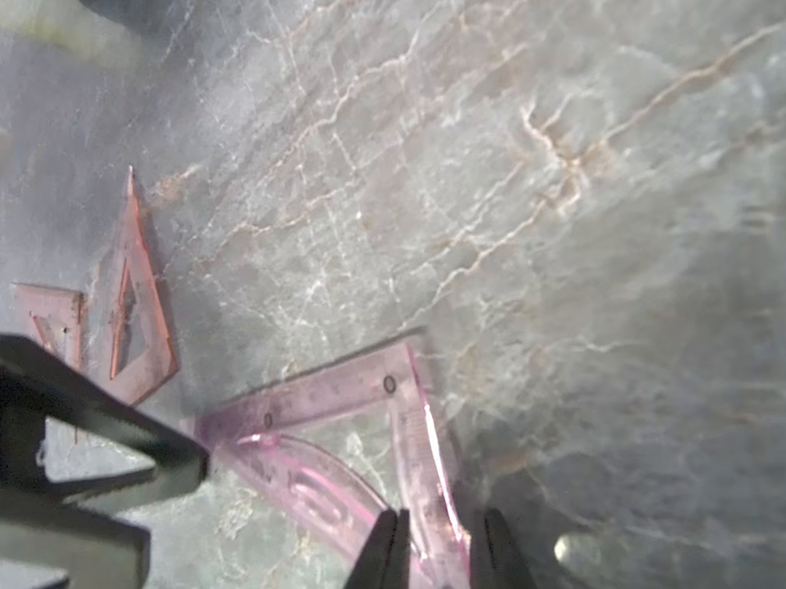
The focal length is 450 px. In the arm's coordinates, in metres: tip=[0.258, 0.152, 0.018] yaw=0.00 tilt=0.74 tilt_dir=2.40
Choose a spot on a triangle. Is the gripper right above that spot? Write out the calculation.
Triangle: at (135, 370)
Going straight down, the gripper lands at: (460, 521)
Gap right in the image ≈ -0.161 m
Gap up in the image ≈ 0.016 m
Image right, in the arm's axes = (cos(yaw), sin(yaw)) = (cos(0.00), sin(0.00)) = (1.000, 0.000)
Image up, in the arm's axes = (-sin(yaw), cos(yaw)) = (0.000, 1.000)
Move = gap right × image right + gap up × image up = -0.161 × (1.000, 0.000) + 0.016 × (0.000, 1.000) = (-0.161, 0.016) m
New position = tip + move = (0.258, 0.152) + (-0.161, 0.016) = (0.097, 0.168) m
Length of the move = √((-0.161)² + 0.016²) = 0.162 m
Lined up (within 0.02 m)? 0.162 ≥ 0.02, so no
